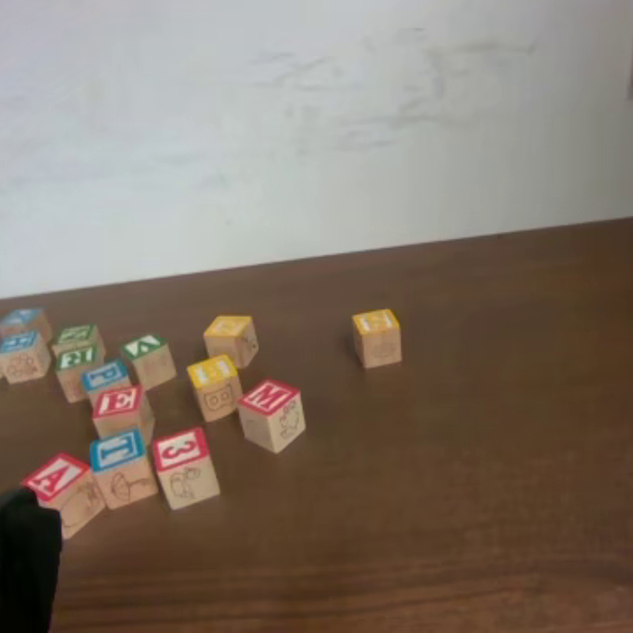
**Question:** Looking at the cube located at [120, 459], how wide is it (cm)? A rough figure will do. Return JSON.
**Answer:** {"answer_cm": 3}

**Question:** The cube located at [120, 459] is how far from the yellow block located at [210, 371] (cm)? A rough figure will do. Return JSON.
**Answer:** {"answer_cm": 9}

